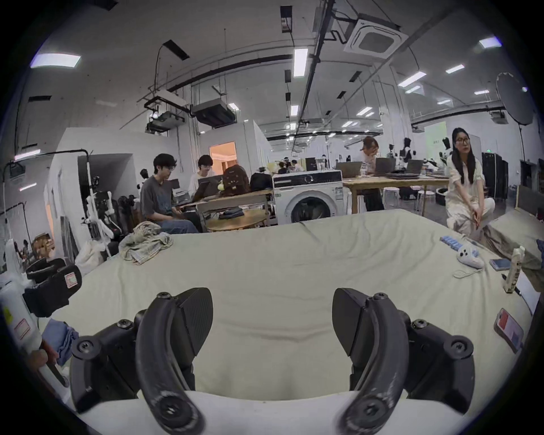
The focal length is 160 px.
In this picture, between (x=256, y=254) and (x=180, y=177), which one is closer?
(x=256, y=254)

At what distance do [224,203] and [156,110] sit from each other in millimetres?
5080

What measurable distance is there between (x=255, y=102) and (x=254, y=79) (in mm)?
1231

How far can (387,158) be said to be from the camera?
1.406 m

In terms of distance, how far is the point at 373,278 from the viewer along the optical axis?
36.3 cm

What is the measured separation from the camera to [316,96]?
6.097 metres

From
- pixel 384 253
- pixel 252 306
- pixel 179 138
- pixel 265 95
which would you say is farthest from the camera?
pixel 265 95

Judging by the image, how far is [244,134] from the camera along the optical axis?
558.2cm

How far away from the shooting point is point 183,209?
154.4 cm

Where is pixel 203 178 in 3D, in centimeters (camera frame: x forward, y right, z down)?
(155.3, -71.8, -40.9)

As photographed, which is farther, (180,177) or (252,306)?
(180,177)

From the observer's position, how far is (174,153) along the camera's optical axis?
5.062 m

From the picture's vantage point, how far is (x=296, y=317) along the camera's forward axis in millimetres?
303

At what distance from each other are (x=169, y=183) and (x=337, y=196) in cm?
168.9

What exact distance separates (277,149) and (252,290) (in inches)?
309.23

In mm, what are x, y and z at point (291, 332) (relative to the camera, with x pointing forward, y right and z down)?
(267, 38, 229)

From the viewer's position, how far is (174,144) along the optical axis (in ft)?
16.482

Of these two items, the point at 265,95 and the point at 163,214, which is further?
the point at 265,95

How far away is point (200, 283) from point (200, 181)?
1.326 m

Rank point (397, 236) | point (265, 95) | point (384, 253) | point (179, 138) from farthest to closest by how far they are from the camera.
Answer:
point (265, 95)
point (179, 138)
point (397, 236)
point (384, 253)

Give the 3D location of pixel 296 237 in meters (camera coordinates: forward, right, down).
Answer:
(0.711, 0.109, 0.089)

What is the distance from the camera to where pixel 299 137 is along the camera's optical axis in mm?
7129

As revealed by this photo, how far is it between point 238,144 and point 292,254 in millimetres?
6055
